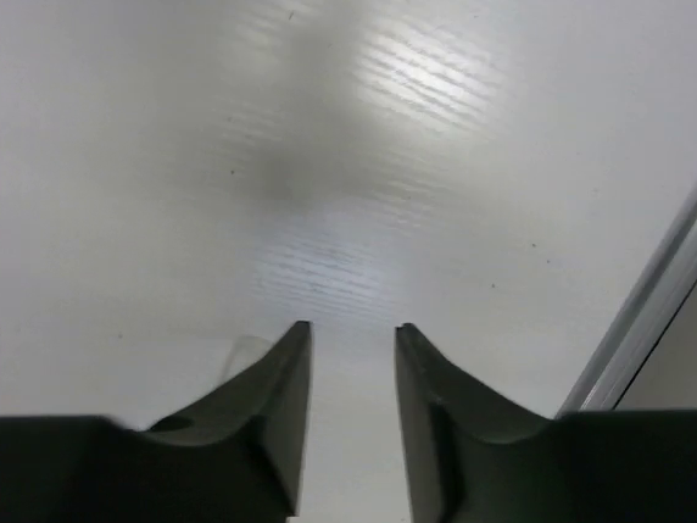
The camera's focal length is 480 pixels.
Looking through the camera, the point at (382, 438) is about 247 millimetres away.
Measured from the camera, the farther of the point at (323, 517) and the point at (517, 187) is the point at (323, 517).
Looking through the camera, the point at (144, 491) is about 45 millimetres away.
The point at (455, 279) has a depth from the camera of 212 millimetres.
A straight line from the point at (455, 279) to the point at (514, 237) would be 32 millimetres long.
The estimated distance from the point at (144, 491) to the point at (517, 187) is 184 millimetres.
